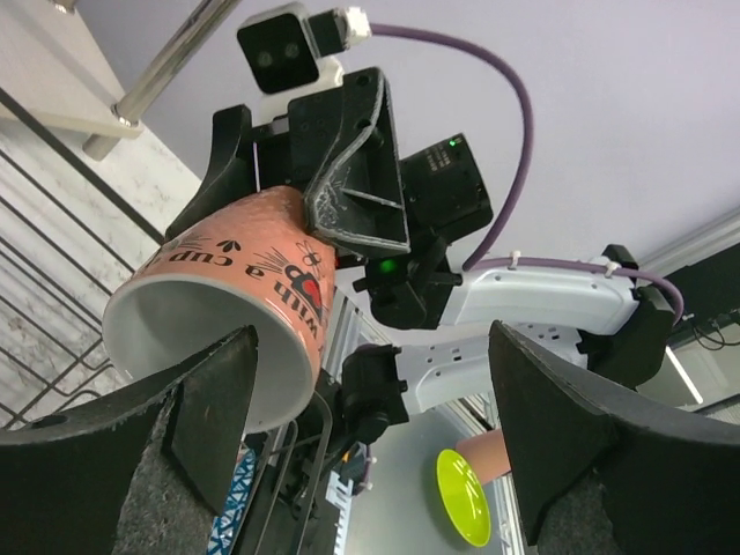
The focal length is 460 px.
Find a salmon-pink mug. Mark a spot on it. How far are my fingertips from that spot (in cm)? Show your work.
Where the fingertips would meet: pixel (371, 336), depth ≈ 14.9 cm
Salmon-pink mug: pixel (248, 266), depth ≈ 13.0 cm
Forward = object depth - fingertip depth = 13.0 - 14.9 = -1.9 cm
Right of the fingertips ≈ -3.5 cm
Down from the fingertips ≈ -2.2 cm
Distance = √(forward² + right² + down²) = √((-1.9)² + (-3.5)² + (-2.2)²) = 4.5 cm
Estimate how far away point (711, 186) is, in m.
0.68
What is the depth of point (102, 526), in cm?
6.8
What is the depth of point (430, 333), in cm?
83.8
